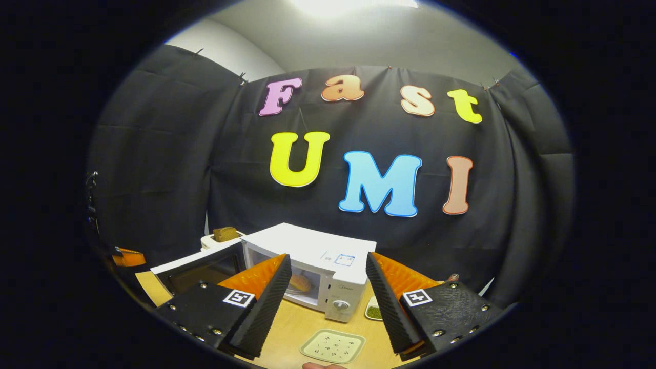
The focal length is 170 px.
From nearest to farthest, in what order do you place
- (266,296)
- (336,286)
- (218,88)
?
1. (266,296)
2. (336,286)
3. (218,88)

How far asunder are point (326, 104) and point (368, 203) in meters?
0.613

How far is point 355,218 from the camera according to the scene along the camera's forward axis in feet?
2.294

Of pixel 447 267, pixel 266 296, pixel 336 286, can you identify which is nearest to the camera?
pixel 266 296

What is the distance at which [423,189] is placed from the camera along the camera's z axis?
2.050 feet

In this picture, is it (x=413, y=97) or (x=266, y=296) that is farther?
(x=413, y=97)

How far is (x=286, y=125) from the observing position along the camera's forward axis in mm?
813

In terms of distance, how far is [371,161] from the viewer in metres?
0.692

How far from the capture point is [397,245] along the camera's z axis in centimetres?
64.1

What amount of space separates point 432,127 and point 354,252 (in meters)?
0.710

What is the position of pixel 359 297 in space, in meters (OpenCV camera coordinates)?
(0.071, 0.288, 0.292)

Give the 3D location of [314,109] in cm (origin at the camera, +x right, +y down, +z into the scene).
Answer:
(-7.3, -47.3, 78.1)

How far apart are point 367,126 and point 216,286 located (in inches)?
31.22

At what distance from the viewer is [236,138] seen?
0.882 m

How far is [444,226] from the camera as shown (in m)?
0.583

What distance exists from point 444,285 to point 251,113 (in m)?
1.187

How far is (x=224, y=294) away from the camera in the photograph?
60 millimetres

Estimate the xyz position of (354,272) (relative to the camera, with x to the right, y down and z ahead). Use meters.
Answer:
(0.061, 0.230, 0.336)

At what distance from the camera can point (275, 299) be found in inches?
3.41

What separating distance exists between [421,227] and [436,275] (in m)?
0.328

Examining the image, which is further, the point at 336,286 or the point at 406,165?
the point at 406,165

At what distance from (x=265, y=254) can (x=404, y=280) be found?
43.0 centimetres

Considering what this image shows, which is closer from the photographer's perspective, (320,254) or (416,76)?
(320,254)
